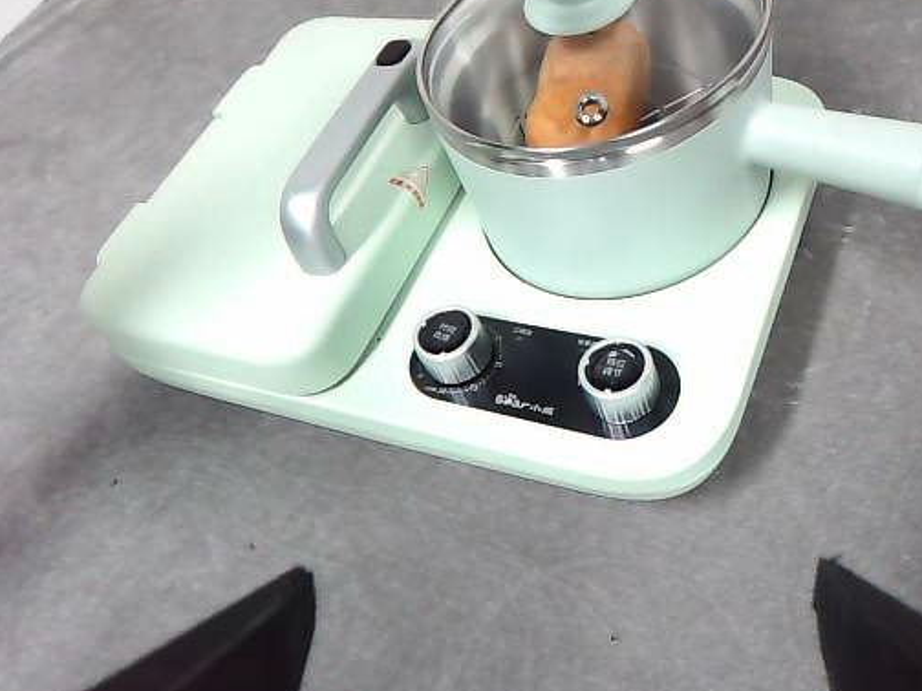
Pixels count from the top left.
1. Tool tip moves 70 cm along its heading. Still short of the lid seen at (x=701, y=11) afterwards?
no
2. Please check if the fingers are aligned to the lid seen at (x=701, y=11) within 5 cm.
no
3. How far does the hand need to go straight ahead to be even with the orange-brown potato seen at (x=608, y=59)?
28.8 cm
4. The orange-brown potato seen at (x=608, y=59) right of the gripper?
yes
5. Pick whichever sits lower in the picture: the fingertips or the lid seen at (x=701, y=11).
the fingertips
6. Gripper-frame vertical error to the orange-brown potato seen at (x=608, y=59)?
7.8 cm up
